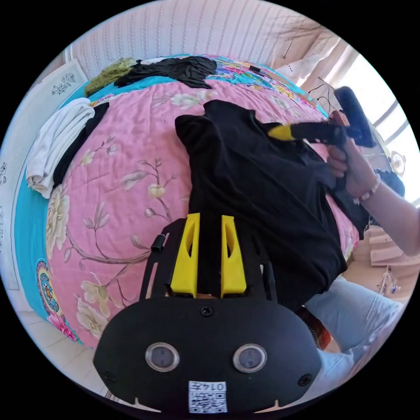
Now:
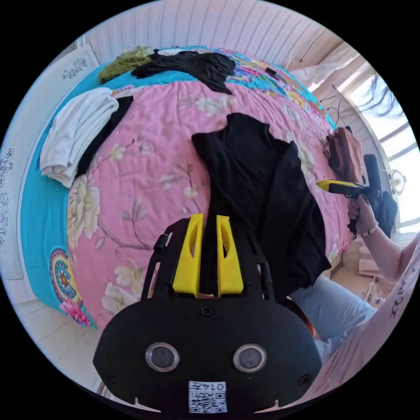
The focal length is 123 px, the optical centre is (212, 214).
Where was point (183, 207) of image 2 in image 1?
[147, 208]
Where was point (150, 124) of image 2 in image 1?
[121, 125]
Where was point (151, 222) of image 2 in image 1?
[111, 229]
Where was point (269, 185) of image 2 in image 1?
[261, 173]
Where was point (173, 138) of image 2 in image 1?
[142, 134]
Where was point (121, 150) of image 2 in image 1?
[91, 155]
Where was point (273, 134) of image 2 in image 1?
[261, 120]
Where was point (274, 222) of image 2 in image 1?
[274, 220]
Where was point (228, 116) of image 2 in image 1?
[204, 105]
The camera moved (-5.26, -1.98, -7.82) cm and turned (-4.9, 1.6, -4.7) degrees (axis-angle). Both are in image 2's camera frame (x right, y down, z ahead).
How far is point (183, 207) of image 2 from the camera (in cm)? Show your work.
Match in image 1: (147, 208)
Lens distortion: too large to triangulate
Estimated depth: about 26.8 cm
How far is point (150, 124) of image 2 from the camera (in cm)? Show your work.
Match in image 1: (121, 125)
Lens distortion: too large to triangulate
Estimated depth: about 28.1 cm
